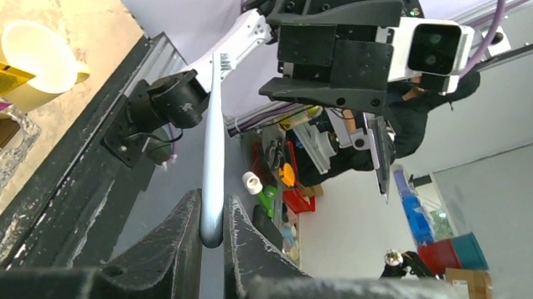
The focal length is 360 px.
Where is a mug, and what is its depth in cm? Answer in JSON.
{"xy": [28, 46], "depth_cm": 37.3}
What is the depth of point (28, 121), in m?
0.35
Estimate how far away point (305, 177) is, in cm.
163.8
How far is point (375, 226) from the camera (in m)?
2.77
